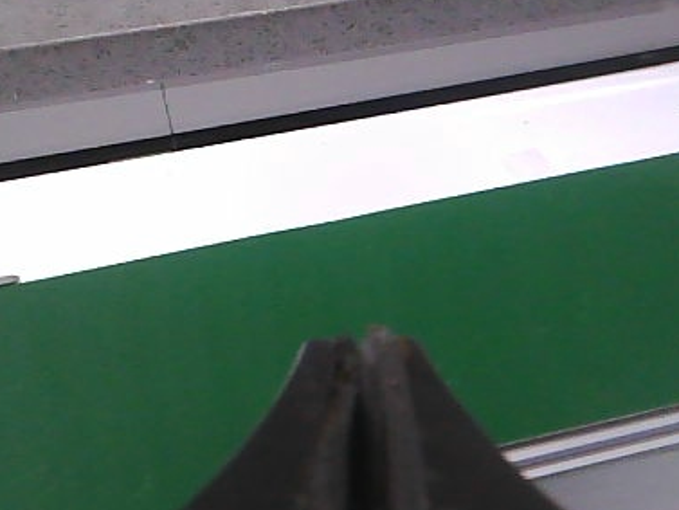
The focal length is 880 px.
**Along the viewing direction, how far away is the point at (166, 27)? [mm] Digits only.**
555

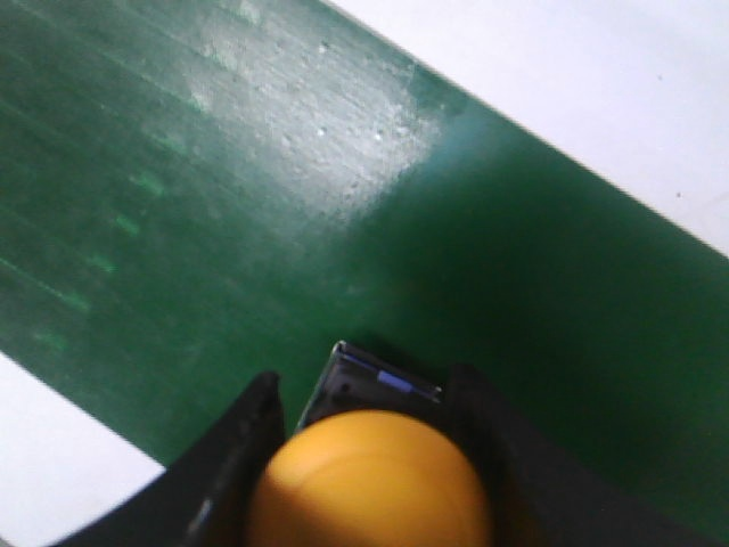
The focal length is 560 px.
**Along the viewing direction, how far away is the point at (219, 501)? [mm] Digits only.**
71

